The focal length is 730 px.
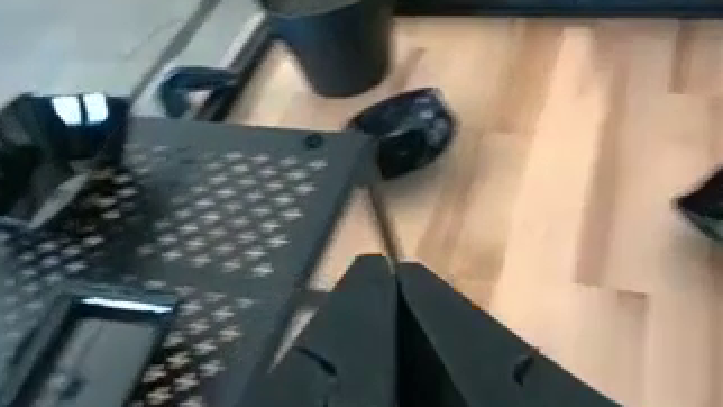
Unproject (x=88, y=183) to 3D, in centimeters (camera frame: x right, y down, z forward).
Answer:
(-14.0, -1.1, 36.8)

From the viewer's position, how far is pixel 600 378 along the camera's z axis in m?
0.412

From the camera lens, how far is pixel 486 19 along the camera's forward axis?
0.660 m

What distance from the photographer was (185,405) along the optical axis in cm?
27.8

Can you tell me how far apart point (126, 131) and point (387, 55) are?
29.7 cm

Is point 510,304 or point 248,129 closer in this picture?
point 248,129

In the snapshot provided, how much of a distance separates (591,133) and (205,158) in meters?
0.299

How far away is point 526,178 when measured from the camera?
52.2 cm

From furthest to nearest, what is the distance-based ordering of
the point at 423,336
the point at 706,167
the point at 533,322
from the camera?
1. the point at 706,167
2. the point at 533,322
3. the point at 423,336

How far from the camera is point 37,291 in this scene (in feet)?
1.106

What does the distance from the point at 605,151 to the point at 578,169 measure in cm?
2.6

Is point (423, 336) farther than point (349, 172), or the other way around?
point (349, 172)

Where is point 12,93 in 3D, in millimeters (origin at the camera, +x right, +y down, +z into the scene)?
(-1171, -369, 2368)

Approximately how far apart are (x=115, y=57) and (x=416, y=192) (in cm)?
208.7

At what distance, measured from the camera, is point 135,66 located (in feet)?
7.605

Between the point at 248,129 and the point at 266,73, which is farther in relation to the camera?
the point at 266,73

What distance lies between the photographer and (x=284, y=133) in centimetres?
37.4

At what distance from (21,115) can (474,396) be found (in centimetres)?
36.6

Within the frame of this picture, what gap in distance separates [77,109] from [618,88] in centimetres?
39.6

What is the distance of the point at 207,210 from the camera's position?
0.348 meters

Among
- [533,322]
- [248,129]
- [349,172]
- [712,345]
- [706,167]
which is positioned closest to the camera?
[349,172]

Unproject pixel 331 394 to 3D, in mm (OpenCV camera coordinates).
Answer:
(-3, 17, 67)

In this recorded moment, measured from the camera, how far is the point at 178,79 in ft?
2.161
